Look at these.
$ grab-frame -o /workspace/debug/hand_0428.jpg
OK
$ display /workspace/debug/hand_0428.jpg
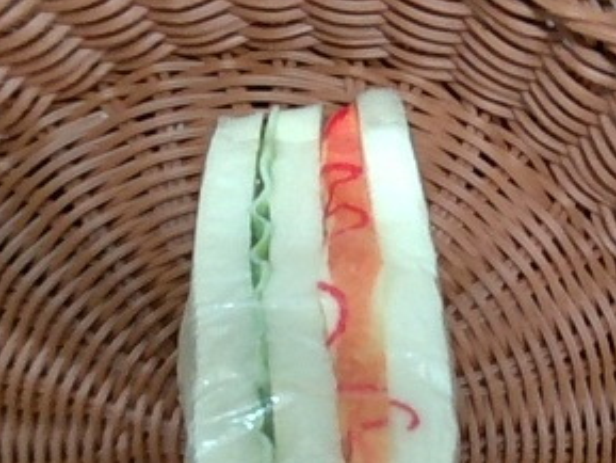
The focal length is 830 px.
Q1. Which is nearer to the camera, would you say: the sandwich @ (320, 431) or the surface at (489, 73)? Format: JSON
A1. {"answer": "sandwich @ (320, 431)"}

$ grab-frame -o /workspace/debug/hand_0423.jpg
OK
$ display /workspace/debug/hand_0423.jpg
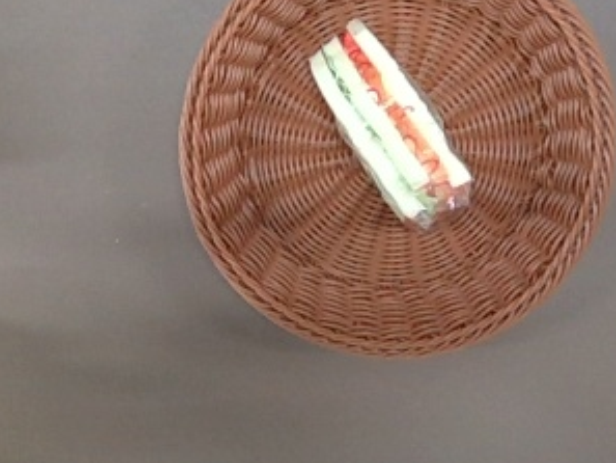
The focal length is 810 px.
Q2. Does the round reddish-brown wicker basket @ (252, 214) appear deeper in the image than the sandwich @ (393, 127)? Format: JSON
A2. {"answer": true}

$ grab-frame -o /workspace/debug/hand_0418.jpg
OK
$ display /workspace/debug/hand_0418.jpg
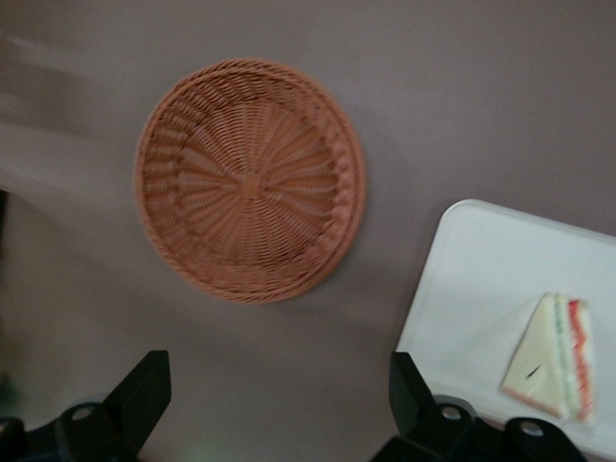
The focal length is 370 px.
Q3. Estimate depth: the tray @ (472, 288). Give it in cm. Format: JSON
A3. {"answer_cm": 47.7}

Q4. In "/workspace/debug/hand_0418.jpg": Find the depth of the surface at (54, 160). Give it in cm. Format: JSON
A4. {"answer_cm": 55.3}

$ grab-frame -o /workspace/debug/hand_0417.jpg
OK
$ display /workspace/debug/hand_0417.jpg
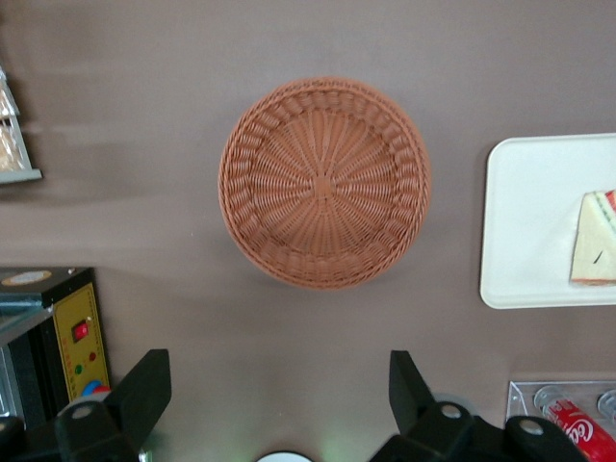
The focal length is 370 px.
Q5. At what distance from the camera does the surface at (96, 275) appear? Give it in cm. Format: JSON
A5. {"answer_cm": 61.8}

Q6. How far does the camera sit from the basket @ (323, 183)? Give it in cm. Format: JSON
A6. {"answer_cm": 55.5}

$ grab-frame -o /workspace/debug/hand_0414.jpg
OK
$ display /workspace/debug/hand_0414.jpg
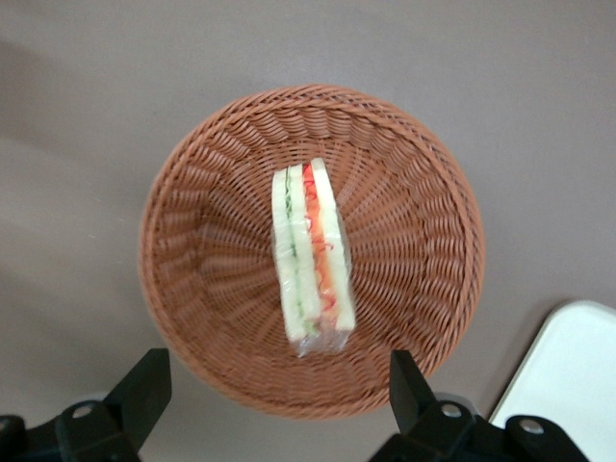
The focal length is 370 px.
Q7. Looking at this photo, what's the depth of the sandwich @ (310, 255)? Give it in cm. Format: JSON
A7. {"answer_cm": 26.9}

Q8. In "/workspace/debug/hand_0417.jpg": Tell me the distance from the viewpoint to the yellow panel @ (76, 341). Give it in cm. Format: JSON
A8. {"answer_cm": 56.4}

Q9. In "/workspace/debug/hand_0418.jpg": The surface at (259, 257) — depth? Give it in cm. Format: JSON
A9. {"answer_cm": 50.7}

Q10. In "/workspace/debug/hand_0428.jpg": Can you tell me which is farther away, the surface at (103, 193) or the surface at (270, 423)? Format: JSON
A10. {"answer": "surface at (103, 193)"}

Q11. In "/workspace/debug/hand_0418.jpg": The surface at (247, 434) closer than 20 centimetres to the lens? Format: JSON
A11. {"answer": false}

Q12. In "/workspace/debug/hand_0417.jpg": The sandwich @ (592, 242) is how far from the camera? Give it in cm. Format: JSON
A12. {"answer_cm": 57.1}

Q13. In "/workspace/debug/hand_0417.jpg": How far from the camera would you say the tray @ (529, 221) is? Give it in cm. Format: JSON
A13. {"answer_cm": 57.1}

